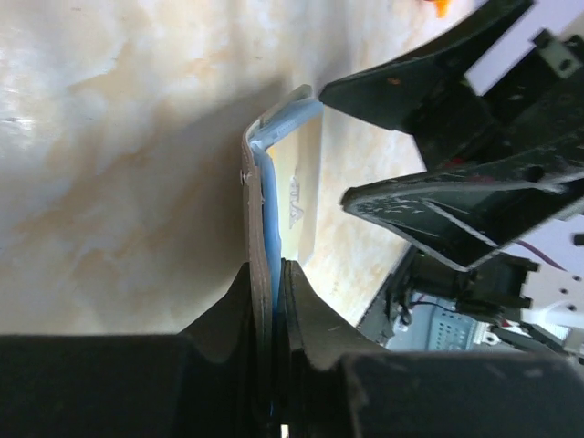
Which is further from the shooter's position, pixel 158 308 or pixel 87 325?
pixel 158 308

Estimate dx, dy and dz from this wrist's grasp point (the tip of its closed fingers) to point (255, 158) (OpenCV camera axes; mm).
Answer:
(-6, -41, -8)

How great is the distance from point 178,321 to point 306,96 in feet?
0.45

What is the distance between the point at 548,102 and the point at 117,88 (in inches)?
7.87

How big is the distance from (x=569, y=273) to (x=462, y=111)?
1.097 feet

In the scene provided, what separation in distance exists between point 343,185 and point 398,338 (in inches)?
15.47

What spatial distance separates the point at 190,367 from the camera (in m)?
0.04

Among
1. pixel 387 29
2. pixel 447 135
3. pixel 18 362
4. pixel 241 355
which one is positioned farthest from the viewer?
pixel 387 29

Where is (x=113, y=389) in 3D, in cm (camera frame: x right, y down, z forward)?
(-1.4, 1.4, 3.1)

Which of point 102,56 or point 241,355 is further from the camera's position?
point 102,56

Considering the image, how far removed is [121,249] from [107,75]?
0.06 metres

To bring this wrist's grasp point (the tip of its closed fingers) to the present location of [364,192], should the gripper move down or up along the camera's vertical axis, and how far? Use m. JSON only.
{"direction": "up", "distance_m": 0.032}

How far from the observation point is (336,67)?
0.26 metres

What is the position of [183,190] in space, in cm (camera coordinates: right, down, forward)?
(-4.6, -1.2, 16.6)

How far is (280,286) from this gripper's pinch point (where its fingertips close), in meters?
0.03

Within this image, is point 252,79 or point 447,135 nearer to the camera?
point 252,79

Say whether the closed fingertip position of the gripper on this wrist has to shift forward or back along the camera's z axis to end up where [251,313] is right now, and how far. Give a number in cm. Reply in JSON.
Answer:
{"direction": "back", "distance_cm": 4.4}

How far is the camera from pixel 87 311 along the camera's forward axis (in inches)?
5.41

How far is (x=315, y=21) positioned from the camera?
8.91 inches

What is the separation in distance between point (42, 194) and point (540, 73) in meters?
0.25

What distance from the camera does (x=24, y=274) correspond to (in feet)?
0.38

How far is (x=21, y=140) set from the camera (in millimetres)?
107

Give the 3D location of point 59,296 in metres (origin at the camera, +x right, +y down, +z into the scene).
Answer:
(-0.077, 0.026, 0.127)

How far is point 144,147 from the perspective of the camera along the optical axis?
0.14 metres

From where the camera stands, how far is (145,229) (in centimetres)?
15.3

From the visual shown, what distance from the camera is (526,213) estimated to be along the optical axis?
191mm

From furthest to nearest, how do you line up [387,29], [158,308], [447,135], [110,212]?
1. [387,29]
2. [447,135]
3. [158,308]
4. [110,212]
